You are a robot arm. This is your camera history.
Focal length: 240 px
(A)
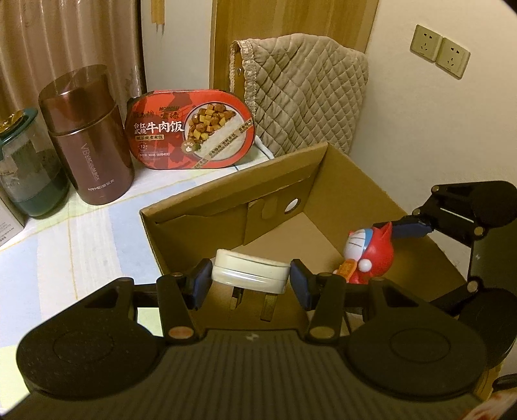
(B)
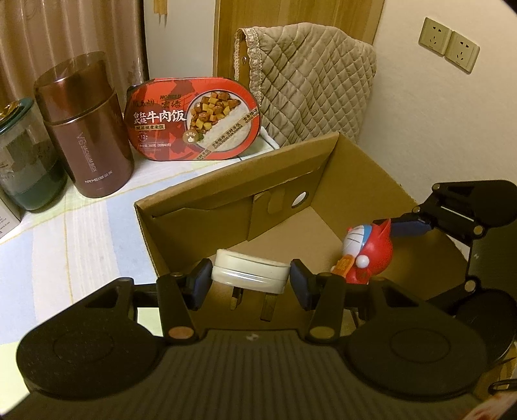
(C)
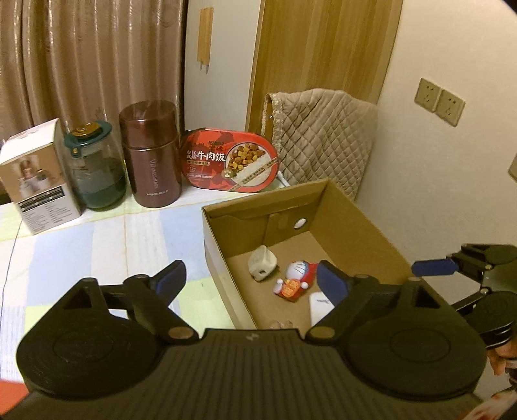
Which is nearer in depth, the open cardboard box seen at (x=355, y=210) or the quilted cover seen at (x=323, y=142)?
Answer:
The open cardboard box
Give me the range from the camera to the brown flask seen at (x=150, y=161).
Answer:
40.0 cm
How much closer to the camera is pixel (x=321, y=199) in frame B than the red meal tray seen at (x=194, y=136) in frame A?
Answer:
4.9 cm
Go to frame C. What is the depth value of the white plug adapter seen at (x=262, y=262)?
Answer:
34.9 cm
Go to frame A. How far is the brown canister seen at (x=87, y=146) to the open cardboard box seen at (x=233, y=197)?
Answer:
21.4 cm
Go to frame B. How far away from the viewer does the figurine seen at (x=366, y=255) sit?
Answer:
16.5 cm
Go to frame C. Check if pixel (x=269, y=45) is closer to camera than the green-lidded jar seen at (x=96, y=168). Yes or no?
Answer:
No
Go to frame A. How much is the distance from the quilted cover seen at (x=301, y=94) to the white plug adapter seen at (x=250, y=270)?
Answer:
45.1 cm
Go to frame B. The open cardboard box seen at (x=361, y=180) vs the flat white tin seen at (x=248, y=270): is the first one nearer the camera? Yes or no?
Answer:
No
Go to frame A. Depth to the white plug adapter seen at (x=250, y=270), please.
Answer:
13.9 cm
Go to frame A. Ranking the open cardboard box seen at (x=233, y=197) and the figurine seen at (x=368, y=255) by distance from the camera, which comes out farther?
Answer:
The open cardboard box
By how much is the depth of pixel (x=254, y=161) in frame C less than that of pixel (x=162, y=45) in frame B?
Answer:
15.7 cm
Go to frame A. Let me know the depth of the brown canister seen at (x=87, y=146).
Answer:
25.7 cm
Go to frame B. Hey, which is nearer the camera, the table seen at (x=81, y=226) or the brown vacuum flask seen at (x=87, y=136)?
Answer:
The brown vacuum flask
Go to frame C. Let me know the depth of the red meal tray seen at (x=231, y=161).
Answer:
49.0 cm
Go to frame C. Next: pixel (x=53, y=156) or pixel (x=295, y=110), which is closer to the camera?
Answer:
Pixel (x=53, y=156)
